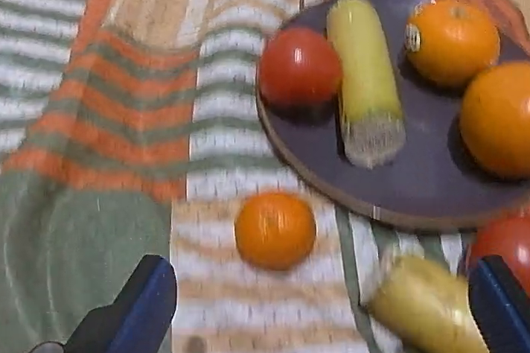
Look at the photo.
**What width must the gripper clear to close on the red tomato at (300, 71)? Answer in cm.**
4 cm

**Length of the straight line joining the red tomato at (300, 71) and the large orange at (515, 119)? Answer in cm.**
11 cm

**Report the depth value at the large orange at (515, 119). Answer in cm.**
22 cm

